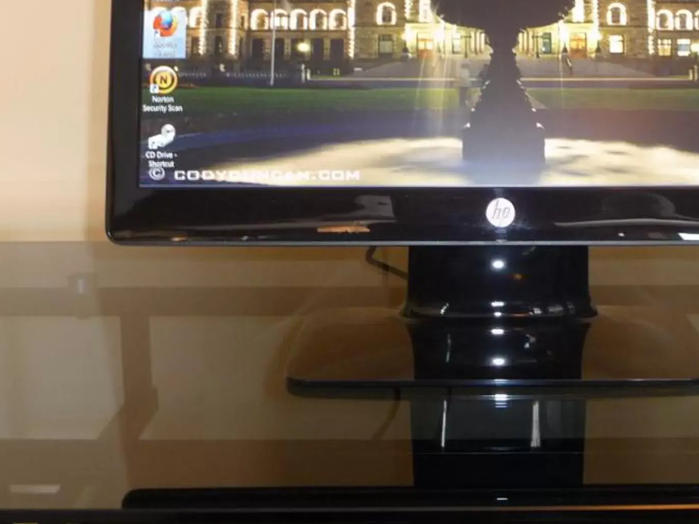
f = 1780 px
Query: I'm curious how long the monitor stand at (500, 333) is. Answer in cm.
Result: 26.0 cm.
